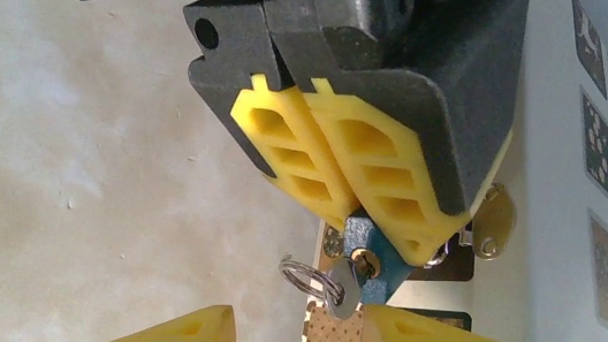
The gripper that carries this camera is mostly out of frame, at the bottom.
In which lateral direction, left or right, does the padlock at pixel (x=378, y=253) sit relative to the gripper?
Right
